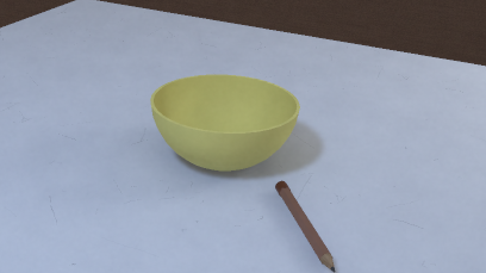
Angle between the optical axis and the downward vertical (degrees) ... 64°
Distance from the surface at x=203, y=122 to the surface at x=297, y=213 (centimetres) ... 17.9 centimeters
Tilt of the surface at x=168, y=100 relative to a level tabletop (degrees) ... 73°
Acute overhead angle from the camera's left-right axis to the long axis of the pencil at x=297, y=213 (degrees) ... 75°
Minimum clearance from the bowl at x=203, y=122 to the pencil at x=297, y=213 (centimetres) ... 2.7 centimeters
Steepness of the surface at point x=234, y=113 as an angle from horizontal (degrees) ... 53°
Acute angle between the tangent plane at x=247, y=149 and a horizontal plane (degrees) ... 70°
